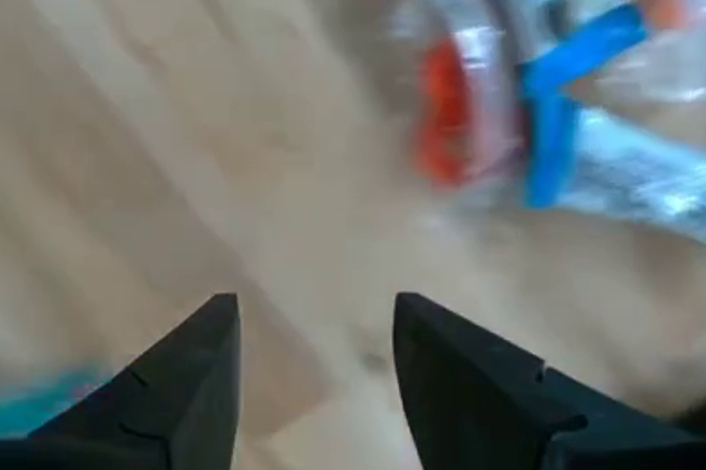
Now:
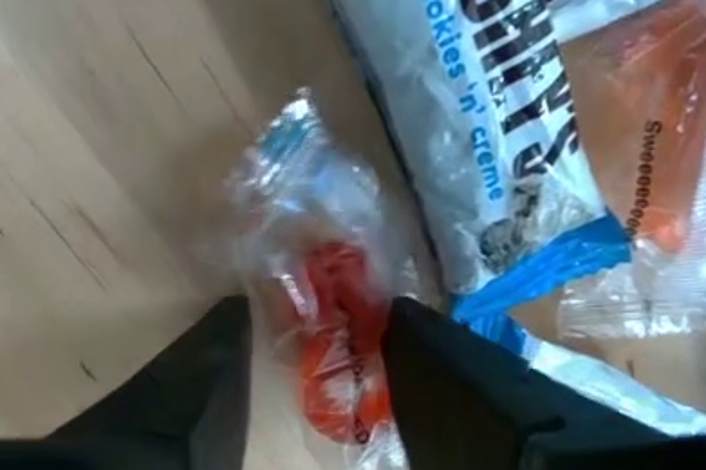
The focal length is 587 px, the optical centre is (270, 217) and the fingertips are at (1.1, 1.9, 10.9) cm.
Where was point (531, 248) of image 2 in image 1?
[576, 22]
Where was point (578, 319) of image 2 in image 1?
[618, 90]
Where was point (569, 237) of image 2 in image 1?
[602, 20]
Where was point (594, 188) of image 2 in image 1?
out of view
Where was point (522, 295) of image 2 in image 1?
[573, 71]
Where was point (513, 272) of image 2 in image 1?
[564, 47]
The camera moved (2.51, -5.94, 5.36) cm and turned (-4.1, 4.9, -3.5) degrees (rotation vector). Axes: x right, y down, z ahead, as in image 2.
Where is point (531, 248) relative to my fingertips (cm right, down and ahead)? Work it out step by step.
Match in image 1: (576, 22)
Lens distortion: small
With the camera's turn undone = (576, 22) rotated by (4.1, -4.9, 3.5) degrees = (534, 1)
Parallax in y = 1 − 248 = -247 px
Pixels from centre = 1 − 217 = -216 px
Depth = (focal length × move down − pixels from centre × move ahead) ÷ parallax = (587 × (-5.94) − (-216) × 5.36) ÷ (-247) = (-3486.78 − (-1157.76)) ÷ (-247) = -2329.02 ÷ (-247) = 9.4 cm
Right of the camera = (x − centre x) × depth ÷ focal length = (531 − 270) × 9.4 ÷ 587 = 4.2 cm
Down from the camera = (y − centre y) × depth ÷ focal length = (248 − 217) × 9.4 ÷ 587 = 0.5 cm
From the fingertips = (right, down, depth) − fingertips = (4.2, 0.5, 9.4) − (1.1, 1.9, 10.9) = (3.1, -1.4, -1.5) cm
Between the fingers? maybe
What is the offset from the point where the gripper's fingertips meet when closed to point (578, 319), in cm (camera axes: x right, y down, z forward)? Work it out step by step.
Match in image 1: (618, 90)
Lens distortion: small
With the camera's turn undone = (618, 90) rotated by (4.1, -4.9, 3.5) degrees = (566, 72)
Parallax in y = 72 − 319 = -247 px
Pixels from centre = 72 − 217 = -145 px
Depth = (focal length × move down − pixels from centre × move ahead) ÷ parallax = (587 × (-5.94) − (-145) × 5.36) ÷ (-247) = (-3486.78 − (-777.2)) ÷ (-247) = -2709.58 ÷ (-247) = 11.0 cm
Right of the camera = (x − centre x) × depth ÷ focal length = (578 − 270) × 11.0 ÷ 587 = 5.8 cm
Down from the camera = (y − centre y) × depth ÷ focal length = (319 − 217) × 11.0 ÷ 587 = 1.9 cm
From the fingertips = (right, down, depth) − fingertips = (5.8, 1.9, 11.0) − (1.1, 1.9, 10.9) = (4.7, 0.0, 0.1) cm
Between the fingers? maybe
